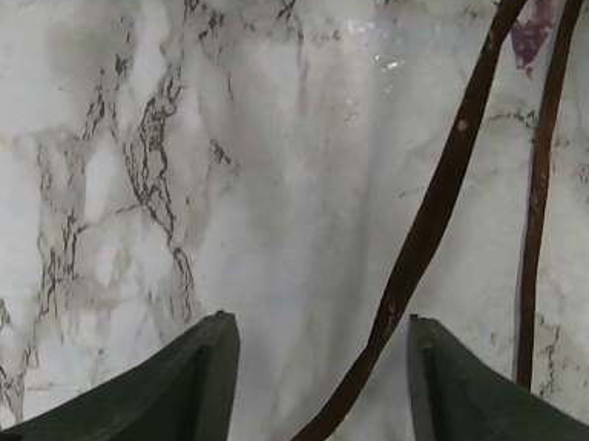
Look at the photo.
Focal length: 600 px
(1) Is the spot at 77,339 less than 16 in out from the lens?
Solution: yep
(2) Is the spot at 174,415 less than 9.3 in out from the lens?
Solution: yep
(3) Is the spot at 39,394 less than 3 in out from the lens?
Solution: nope
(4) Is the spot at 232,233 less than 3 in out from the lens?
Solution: nope
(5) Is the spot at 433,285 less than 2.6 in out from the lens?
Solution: nope
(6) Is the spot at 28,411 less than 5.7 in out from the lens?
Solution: nope
